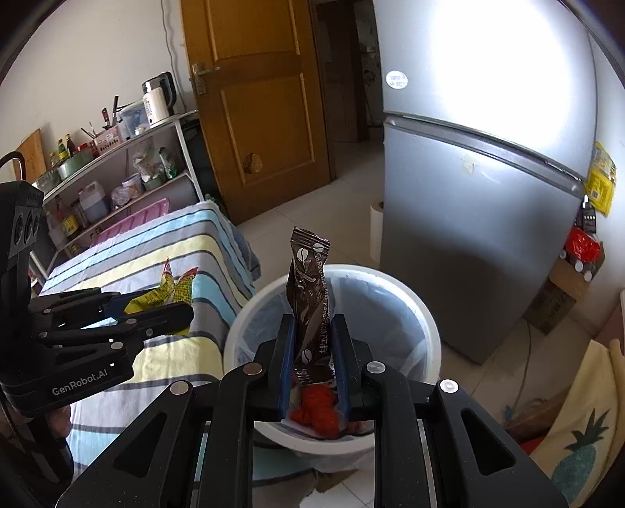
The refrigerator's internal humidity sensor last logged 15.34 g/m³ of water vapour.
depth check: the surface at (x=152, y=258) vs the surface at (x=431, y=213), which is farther surface at (x=431, y=213)
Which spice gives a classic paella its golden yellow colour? Saffron
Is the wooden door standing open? Yes, it's open.
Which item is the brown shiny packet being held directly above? The brown packet is held above the white bin.
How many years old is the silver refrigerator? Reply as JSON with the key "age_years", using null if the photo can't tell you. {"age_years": null}
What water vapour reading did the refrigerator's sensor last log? 15.34 g/m³
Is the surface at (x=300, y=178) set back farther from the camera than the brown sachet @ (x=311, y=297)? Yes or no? Yes
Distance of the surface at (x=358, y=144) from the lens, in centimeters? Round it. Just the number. 245
